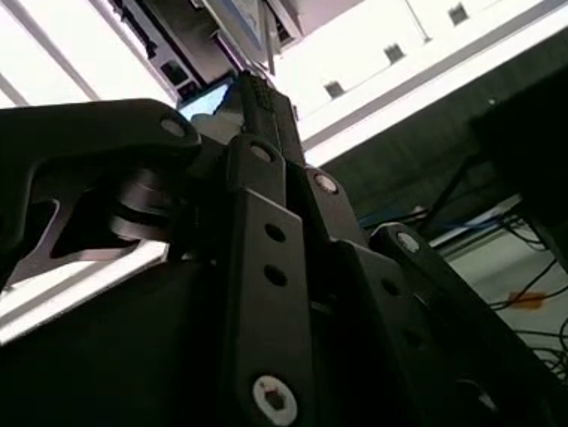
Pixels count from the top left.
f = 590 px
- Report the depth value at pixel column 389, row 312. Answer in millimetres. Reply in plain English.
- In this image, the depth of pixel column 389, row 312 is roughly 88 millimetres.
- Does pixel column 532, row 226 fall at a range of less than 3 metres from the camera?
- Yes.
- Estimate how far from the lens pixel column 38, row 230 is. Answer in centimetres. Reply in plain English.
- The distance from the camera to pixel column 38, row 230 is 9.7 centimetres.
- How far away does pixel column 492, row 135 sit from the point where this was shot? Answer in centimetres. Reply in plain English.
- Pixel column 492, row 135 appears at a camera distance of 128.8 centimetres.
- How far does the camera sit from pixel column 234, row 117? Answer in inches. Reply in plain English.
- The estimated depth of pixel column 234, row 117 from the camera is 5.6 inches.
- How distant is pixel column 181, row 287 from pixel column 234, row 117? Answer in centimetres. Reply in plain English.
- A string stretched from pixel column 234, row 117 to pixel column 181, row 287 would measure 6.8 centimetres.
